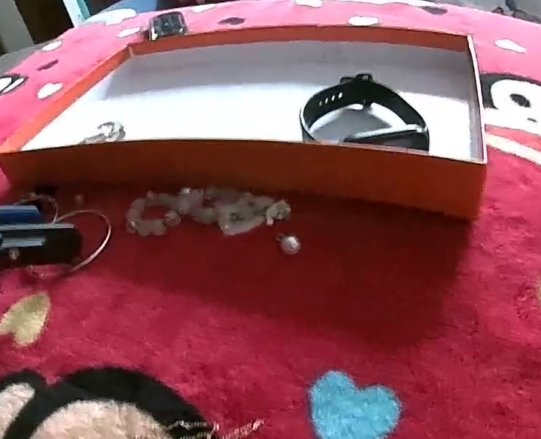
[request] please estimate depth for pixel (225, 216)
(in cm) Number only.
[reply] 21.4
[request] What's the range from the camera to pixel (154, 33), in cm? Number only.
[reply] 46.2
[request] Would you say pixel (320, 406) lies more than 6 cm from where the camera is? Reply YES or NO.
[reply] YES.
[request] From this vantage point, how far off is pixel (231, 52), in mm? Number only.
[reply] 378
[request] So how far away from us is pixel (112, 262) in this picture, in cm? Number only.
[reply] 20.2
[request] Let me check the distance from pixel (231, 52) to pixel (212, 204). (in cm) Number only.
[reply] 21.0
